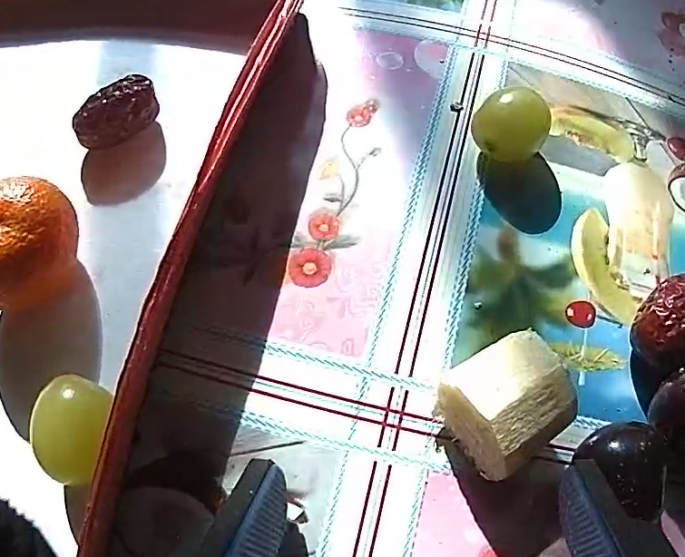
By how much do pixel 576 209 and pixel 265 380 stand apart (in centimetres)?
10.8

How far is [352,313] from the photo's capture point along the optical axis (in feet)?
0.490

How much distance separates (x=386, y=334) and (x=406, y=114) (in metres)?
0.078

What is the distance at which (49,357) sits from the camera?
14.0cm

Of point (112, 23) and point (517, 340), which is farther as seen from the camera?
point (112, 23)

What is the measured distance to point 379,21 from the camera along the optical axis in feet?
0.665

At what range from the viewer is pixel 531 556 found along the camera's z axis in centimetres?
12.1

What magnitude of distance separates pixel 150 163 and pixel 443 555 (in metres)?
0.141

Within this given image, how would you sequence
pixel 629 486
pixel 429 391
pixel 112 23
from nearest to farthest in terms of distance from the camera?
pixel 629 486 < pixel 429 391 < pixel 112 23

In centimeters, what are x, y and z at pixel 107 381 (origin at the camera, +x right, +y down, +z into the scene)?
(-6.3, 2.6, 13.8)

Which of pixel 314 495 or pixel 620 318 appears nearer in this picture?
pixel 314 495

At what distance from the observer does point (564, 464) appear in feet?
0.431

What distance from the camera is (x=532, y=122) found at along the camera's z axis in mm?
158

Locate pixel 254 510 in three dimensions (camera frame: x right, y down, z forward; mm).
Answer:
(-17, 43, 98)

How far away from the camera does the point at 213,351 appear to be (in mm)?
144

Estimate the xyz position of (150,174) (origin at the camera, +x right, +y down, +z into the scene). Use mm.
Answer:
(-61, -33, 167)

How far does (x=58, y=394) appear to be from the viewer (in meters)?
0.116

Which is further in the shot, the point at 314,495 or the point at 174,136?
the point at 174,136

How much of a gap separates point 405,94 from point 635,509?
0.147 metres

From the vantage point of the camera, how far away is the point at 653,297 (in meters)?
0.139

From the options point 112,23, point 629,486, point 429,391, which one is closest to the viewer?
point 629,486

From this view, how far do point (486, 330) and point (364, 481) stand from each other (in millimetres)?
52

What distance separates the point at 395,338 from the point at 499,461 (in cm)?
4.4
